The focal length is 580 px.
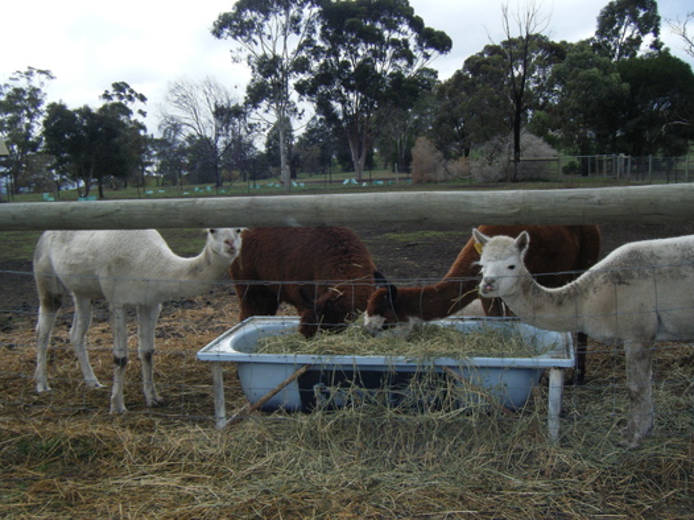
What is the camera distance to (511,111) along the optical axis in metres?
36.8

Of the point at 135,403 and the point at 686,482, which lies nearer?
the point at 686,482

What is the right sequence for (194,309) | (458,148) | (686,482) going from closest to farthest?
(686,482)
(194,309)
(458,148)

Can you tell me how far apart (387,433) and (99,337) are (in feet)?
15.3

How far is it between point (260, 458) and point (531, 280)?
2.14 meters

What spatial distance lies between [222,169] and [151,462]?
47.4 meters

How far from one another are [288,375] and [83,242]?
244cm

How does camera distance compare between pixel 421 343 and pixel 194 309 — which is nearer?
pixel 421 343

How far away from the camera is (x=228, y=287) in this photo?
9605 millimetres

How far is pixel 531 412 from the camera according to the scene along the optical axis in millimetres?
3885

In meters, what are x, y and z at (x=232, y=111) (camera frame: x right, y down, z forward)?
(-9.19, -11.97, 47.00)

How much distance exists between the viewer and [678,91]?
34172mm

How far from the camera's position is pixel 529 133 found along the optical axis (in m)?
40.6

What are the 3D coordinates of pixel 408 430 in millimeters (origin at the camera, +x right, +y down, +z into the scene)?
(404, 1123, 3747)

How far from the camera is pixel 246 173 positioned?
4969cm

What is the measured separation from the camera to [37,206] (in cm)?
397

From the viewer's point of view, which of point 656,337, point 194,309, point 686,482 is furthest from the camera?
point 194,309

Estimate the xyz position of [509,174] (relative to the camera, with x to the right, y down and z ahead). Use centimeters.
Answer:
(1060, -553, 3726)

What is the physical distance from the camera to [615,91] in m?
34.0

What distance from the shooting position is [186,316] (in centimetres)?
799

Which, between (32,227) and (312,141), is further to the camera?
(312,141)

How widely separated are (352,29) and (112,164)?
20452 mm

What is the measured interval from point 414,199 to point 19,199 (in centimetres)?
4241
